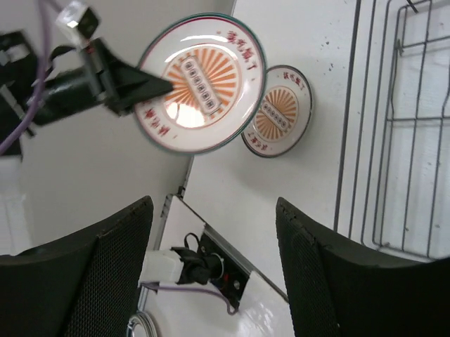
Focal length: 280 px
If this photo were rotated 90 degrees clockwise, would the dish rack at pixel column 392, row 200 end up nearer the bottom or top?
bottom

If the robot grabbed at the view's centre and missed the dish rack at pixel column 392, row 200, on which side of the dish rack at pixel column 392, row 200 did that attempt land, left or right?
left

